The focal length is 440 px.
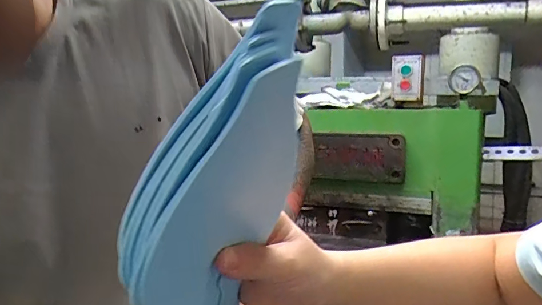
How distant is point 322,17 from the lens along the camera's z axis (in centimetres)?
124.9

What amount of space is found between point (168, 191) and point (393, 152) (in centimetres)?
96.7

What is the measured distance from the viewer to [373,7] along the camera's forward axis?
119.8 centimetres

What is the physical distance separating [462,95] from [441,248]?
2.496 feet

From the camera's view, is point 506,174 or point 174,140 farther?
point 506,174

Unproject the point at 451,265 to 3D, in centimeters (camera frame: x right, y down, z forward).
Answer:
(15.4, 9.7, 37.0)

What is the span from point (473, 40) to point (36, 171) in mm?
1426

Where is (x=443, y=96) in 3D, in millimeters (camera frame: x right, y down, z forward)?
(472, -152, 1187)

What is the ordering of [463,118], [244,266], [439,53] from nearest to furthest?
[244,266], [463,118], [439,53]

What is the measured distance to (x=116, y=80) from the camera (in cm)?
52.9

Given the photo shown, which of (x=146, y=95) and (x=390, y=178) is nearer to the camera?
(x=146, y=95)

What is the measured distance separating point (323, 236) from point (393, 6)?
2.173 ft

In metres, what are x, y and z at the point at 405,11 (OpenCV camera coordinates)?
(0.369, -0.390, 1.200)

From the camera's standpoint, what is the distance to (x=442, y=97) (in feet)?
3.890

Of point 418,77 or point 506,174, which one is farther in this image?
point 506,174

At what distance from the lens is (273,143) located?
220 millimetres

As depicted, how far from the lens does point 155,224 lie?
0.170 metres

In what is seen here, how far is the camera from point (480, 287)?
1.212 feet

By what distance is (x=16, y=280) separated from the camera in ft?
1.458

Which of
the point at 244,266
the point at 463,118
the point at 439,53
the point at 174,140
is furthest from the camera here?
the point at 439,53

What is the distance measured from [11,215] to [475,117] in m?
0.962

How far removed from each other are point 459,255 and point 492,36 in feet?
4.383

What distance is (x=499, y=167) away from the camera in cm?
126.4
